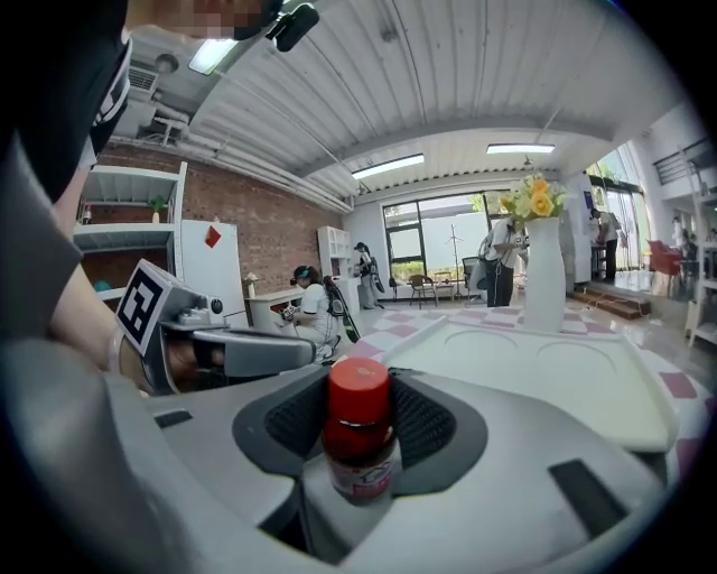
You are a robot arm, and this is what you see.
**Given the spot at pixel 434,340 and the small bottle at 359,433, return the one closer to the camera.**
the small bottle at 359,433

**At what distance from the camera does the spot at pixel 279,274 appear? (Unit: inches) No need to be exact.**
around 107 inches

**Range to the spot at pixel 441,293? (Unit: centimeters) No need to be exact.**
around 383 centimeters

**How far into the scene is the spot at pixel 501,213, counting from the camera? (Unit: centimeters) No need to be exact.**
around 331 centimeters

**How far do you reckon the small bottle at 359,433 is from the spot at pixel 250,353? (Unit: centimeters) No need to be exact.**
around 10 centimeters

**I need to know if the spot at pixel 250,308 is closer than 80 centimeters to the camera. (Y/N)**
N

